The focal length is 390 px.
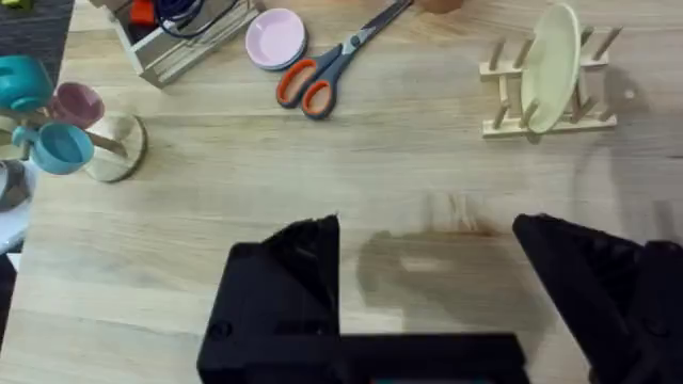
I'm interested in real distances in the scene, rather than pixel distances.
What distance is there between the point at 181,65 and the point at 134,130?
0.109 m

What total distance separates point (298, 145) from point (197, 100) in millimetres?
161

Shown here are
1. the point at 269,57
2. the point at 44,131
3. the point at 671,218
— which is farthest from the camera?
the point at 269,57

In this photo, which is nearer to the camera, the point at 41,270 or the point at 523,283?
the point at 523,283

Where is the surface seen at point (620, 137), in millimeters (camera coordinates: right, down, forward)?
(289, -60, 397)

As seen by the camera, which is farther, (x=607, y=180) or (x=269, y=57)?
(x=269, y=57)

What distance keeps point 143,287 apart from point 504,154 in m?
0.460

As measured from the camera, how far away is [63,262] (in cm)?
52.3

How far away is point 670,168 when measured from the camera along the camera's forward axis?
1.254 feet

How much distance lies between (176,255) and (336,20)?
14.17 inches

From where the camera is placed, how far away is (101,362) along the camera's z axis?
19.04 inches

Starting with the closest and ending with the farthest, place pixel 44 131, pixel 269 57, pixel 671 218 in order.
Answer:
1. pixel 671 218
2. pixel 44 131
3. pixel 269 57

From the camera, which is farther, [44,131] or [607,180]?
[44,131]

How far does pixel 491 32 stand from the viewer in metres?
0.448

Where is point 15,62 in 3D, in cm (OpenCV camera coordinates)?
(-30.5, -12.6, 36.7)

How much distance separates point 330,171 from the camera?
0.462 m

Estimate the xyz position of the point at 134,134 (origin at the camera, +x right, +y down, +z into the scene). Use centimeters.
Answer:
(-27.6, -8.3, 52.7)

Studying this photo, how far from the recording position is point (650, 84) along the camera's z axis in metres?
0.400

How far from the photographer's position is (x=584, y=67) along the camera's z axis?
408 millimetres

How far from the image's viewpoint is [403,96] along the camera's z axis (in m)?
0.458

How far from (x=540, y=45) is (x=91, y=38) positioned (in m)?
0.614

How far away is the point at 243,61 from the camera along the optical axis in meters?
0.518

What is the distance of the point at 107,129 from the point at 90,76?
0.102 meters
